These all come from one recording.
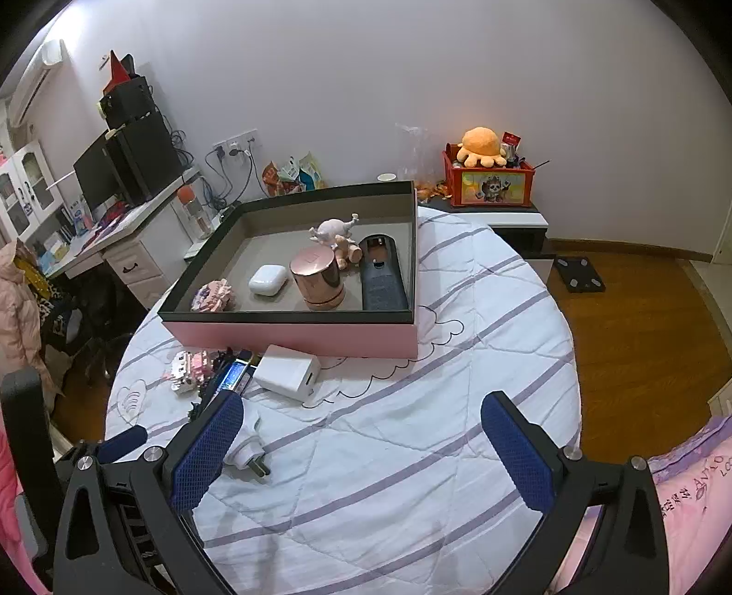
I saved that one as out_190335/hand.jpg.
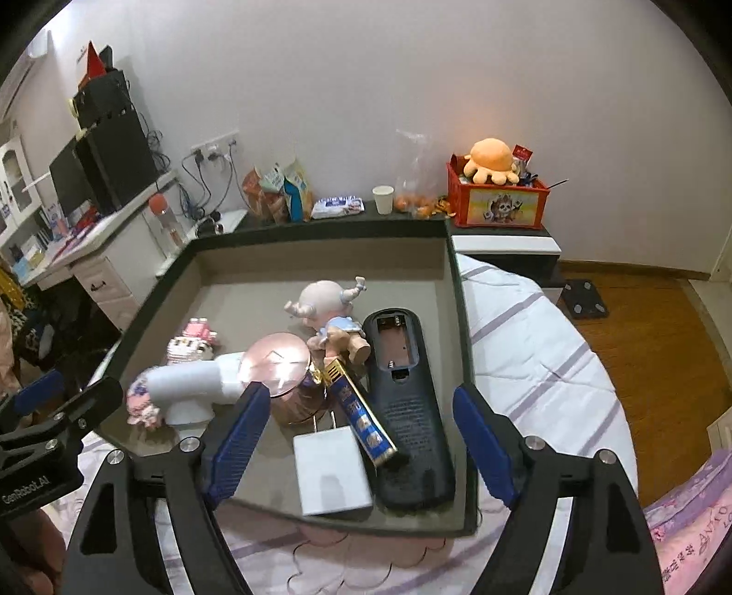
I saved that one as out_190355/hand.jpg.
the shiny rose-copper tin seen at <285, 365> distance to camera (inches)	6.1
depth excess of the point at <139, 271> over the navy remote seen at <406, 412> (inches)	25.8
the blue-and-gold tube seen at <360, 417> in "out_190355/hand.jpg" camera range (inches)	6.0
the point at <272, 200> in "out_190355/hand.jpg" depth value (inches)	38.7
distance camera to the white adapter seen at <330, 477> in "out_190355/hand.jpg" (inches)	5.2
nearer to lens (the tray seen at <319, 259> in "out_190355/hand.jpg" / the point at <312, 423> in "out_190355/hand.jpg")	point at <312, 423> in "out_190355/hand.jpg"
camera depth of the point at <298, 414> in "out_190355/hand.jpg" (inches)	6.4
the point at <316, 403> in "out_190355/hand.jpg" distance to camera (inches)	6.8
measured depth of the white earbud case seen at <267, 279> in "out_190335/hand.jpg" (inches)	12.6
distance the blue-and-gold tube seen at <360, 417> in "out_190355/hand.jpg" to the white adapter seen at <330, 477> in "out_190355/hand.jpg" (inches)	1.5
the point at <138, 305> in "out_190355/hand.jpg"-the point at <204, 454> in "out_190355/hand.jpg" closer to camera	point at <204, 454> in "out_190355/hand.jpg"
